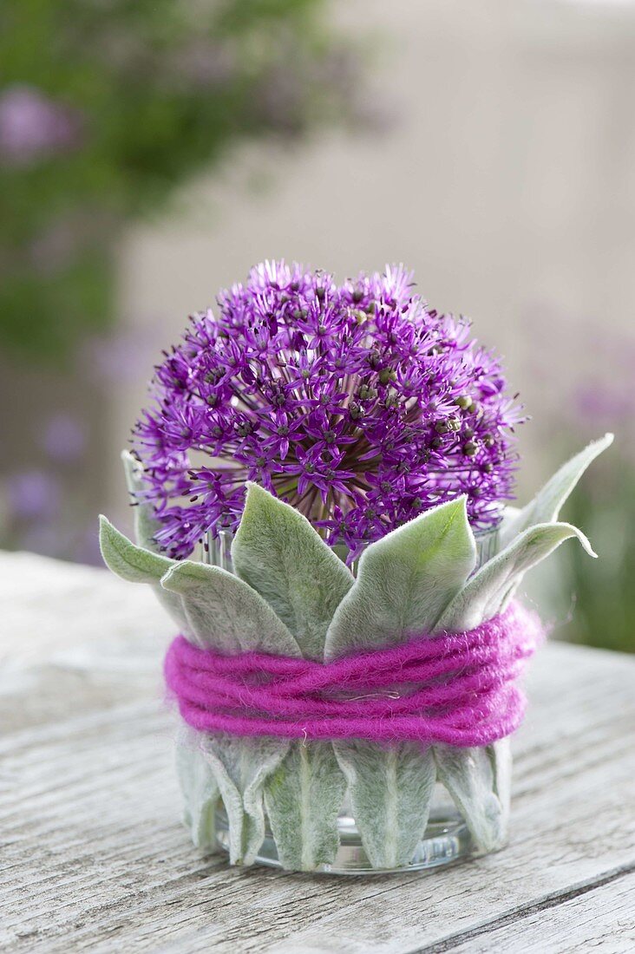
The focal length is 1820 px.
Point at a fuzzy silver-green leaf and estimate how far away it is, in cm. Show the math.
Location: (291, 568)
Opposite edges: (248, 486), (323, 657)
Apparent size = sqrt((323 - 248)^2 + (657 - 486)^2) = 187 px
Physical size: about 4.3 cm
Depth = focal length * physical size / apparent size = 1820 * 4.3 / 187 = 41.9 cm
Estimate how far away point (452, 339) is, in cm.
44.3
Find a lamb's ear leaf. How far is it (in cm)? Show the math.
Location: (381, 621)
Opposite edges: (378, 867), (421, 515)
Apparent size = sqrt((421 - 378)^2 + (867 - 515)^2) = 355 px
Physical size: about 8.2 cm
Depth = focal length * physical size / apparent size = 1820 * 8.2 / 355 = 42.0 cm
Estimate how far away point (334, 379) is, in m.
0.423
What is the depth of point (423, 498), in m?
0.429
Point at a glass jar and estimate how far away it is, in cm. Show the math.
Location: (443, 808)
Opposite edges: (228, 531), (415, 868)
Apparent size = sqrt((415 - 228)^2 + (868 - 531)^2) = 385 px
Physical size: about 9.3 cm
Depth = focal length * physical size / apparent size = 1820 * 9.3 / 385 = 44.0 cm
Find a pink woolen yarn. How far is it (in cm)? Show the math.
Location: (366, 688)
Opposite edges: (177, 699), (514, 679)
Apparent size = sqrt((514 - 177)^2 + (699 - 679)^2) = 338 px
Physical size: about 8.0 cm
Depth = focal length * physical size / apparent size = 1820 * 8.0 / 338 = 43.1 cm
